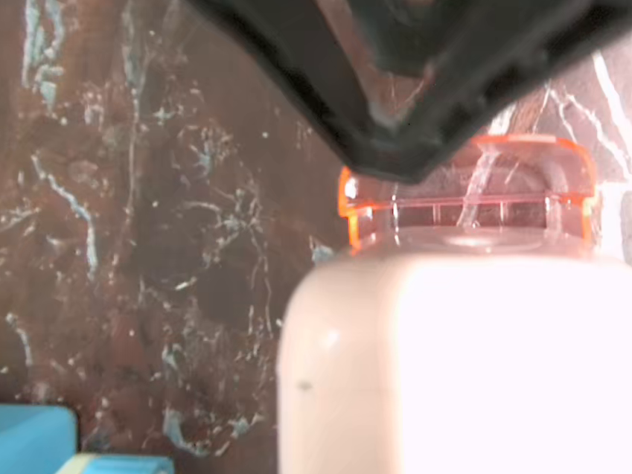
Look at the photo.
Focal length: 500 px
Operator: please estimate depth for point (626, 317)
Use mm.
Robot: about 57 millimeters
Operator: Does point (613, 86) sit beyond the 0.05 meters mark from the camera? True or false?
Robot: true
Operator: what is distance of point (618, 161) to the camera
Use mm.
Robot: about 121 millimeters
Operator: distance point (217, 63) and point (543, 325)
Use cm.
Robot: about 13 centimeters
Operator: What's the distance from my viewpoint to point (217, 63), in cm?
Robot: about 16 centimeters
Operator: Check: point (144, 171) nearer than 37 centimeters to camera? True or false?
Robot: true
